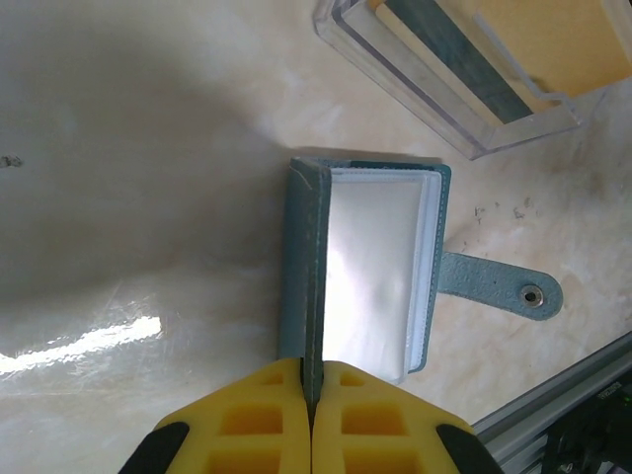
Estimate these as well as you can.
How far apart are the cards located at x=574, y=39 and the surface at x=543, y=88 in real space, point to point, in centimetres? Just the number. 2
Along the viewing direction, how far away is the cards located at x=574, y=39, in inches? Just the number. 5
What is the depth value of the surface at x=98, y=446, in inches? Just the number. 5
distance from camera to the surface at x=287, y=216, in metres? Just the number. 0.14
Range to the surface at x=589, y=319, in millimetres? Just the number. 317
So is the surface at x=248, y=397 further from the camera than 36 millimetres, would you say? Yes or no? yes
